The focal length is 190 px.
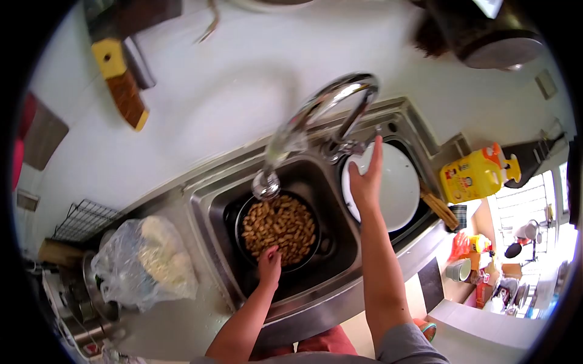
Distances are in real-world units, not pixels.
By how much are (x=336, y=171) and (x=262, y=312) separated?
419 mm

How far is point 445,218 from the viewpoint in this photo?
1.497 ft

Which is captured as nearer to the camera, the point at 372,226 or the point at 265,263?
the point at 372,226

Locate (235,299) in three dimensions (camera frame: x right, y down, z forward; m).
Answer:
(-0.164, 0.309, 0.406)

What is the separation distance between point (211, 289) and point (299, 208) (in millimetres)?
379

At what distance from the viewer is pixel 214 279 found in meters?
0.403

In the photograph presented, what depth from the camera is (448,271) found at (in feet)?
3.719

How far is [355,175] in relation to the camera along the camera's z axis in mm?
348

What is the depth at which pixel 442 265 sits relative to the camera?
118.7 centimetres

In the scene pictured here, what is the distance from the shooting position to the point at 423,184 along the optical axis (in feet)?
1.721

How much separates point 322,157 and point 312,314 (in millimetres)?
443

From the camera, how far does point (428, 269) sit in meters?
1.143

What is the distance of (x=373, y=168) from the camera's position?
1.141 feet

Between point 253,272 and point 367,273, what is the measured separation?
0.363 metres

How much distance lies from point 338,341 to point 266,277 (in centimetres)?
33.0

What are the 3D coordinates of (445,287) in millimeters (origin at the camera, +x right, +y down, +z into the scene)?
(1386, 973, 1115)

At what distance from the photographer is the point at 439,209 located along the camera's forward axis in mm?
472

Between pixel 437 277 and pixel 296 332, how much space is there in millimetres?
1530

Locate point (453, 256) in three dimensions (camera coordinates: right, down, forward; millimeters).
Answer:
(1483, 691, 1194)
